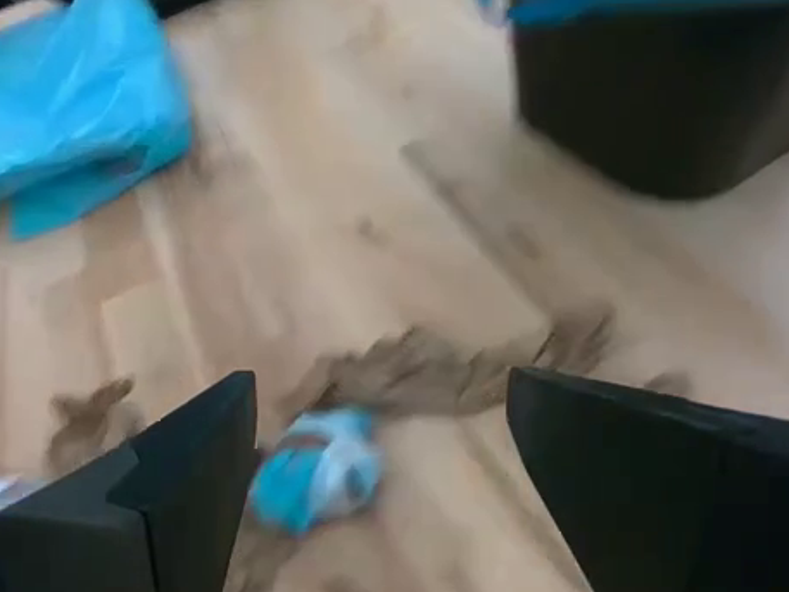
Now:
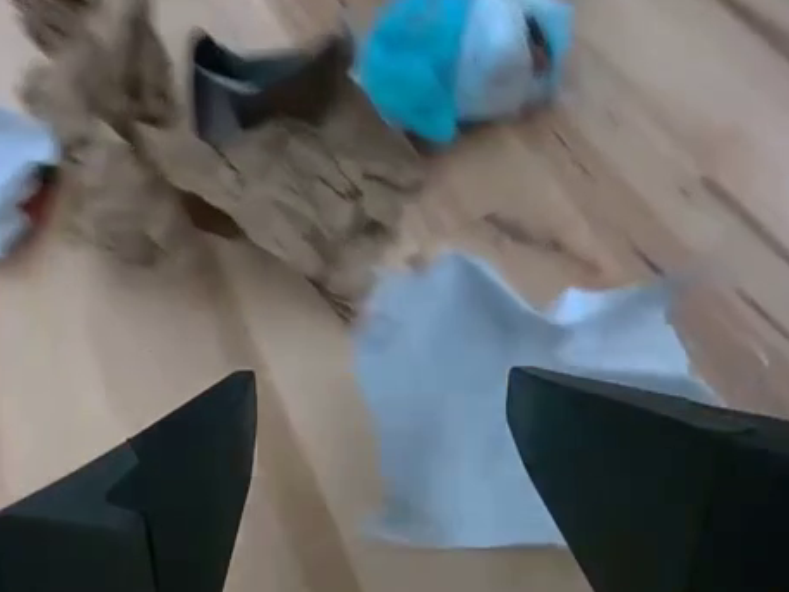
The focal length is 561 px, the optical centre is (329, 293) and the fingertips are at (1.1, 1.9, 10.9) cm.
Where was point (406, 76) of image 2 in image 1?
[277, 502]
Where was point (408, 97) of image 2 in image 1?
[279, 512]
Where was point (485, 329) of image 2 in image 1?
out of view
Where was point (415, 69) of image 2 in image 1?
[282, 498]
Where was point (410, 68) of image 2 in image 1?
[279, 498]
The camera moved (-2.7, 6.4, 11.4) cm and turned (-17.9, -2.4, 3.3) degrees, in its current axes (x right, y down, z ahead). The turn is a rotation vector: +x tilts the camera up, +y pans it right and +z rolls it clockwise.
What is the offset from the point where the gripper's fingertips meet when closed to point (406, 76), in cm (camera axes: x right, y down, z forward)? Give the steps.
Match in image 1: (277, 502)
Lens distortion: small
Corrected for the turn = (277, 502) rotated by (17.9, 2.4, -3.3) degrees = (310, 319)
Disparity in y = 319 - 76 = 243 px
Pixels from centre = 319 - 293 = 26 px
Depth = (focal length * move down - pixels from centre * move ahead) / disparity = (561 * 6.4 - 26 * 11.4) / 243 = (3590.4 - 296.4) / 243 = 3294 / 243 = 13.6 cm
Right of the camera = (x - centre x) * depth / focal length = (406 - 329) * 13.6 / 561 = 1.9 cm
Down from the camera = (y - centre y) * depth / focal length = (76 - 293) * 13.6 / 561 = -5.3 cm
Offset = (right, down, depth) - fingertips = (1.9, -5.3, 13.6) - (1.1, 1.9, 10.9) = (0.8, -7.2, 2.7) cm
Between the fingers? no
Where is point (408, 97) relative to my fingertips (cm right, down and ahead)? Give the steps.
Match in image 1: (279, 512)
Lens distortion: small
Corrected for the turn = (279, 512) rotated by (17.9, 2.4, -3.3) degrees = (312, 328)
Disparity in y = 328 - 97 = 231 px
Pixels from centre = 328 - 293 = 35 px
Depth = (focal length * move down - pixels from centre * move ahead) / disparity = (561 * 6.4 - 35 * 11.4) / 231 = (3590.4 - 399) / 231 = 3191.4 / 231 = 13.8 cm
Right of the camera = (x - centre x) * depth / focal length = (408 - 329) * 13.8 / 561 = 1.9 cm
Down from the camera = (y - centre y) * depth / focal length = (97 - 293) * 13.8 / 561 = -4.8 cm
Offset = (right, down, depth) - fingertips = (1.9, -4.8, 13.8) - (1.1, 1.9, 10.9) = (0.8, -6.7, 2.9) cm
Between the fingers? no
